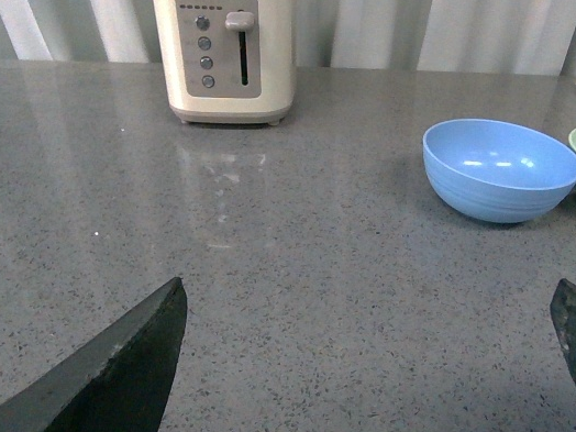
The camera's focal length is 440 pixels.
- the blue bowl at <500, 167> breadth: 12.0 cm
- viewer distance to the blue bowl at <500, 167>: 44.2 cm
